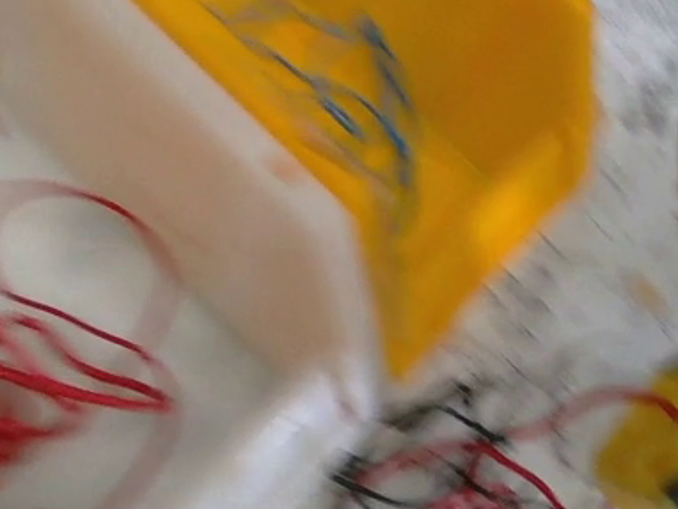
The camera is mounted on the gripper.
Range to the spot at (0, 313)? 19.8 cm.
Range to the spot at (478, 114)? 26.1 cm.
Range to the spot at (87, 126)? 19.7 cm.
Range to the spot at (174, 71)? 15.9 cm.
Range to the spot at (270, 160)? 15.6 cm.
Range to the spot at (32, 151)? 22.3 cm.
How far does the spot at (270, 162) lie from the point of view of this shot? 15.6 cm.
